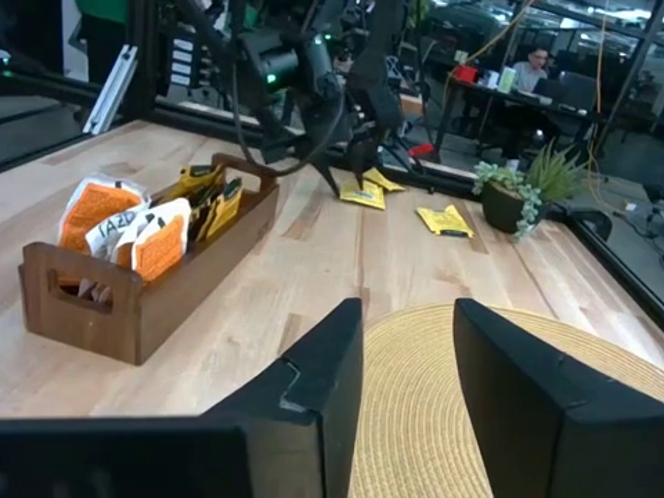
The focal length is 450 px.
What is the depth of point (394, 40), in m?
0.622
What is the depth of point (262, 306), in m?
0.364
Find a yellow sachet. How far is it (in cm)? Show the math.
Pixel: (368, 195)
Endpoints: (343, 187), (383, 197)
Size in pixels = √((383 - 343)² + (197 - 187)²) = 41 px
Real size ≈ 5.9 cm
Distance = focal length × real size / size in pixels = 450 × 5.9 / 41 = 64.8 cm
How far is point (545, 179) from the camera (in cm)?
62.3
